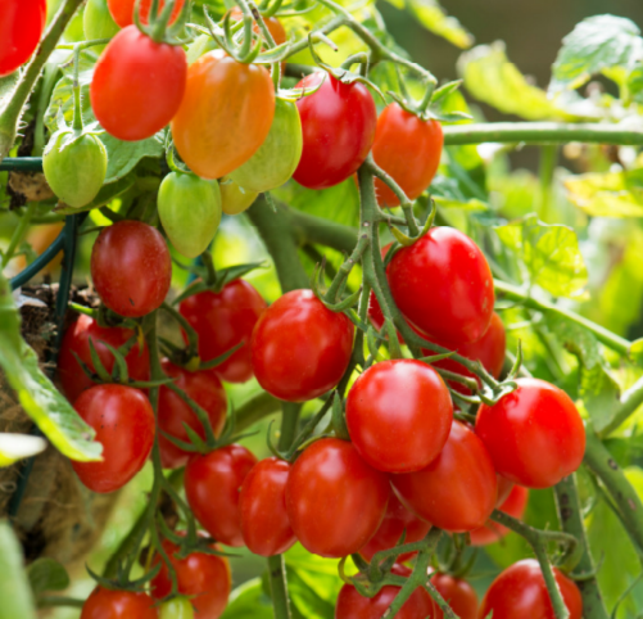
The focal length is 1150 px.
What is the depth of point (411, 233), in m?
0.370
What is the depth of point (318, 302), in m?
0.361
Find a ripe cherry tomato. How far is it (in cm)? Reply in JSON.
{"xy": [222, 114], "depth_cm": 30.6}
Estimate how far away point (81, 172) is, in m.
0.338
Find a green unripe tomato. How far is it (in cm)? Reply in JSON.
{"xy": [274, 152], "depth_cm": 32.5}
